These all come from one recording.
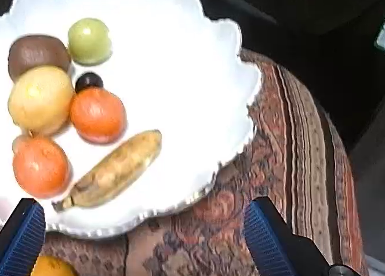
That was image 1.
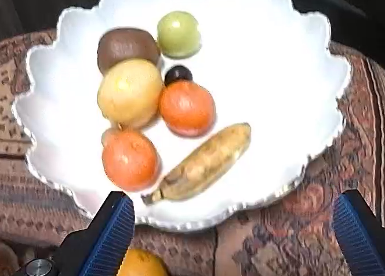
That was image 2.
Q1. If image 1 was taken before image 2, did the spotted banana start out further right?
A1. No.

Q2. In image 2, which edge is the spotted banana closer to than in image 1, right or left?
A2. Right.

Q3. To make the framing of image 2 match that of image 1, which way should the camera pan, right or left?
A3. Right.

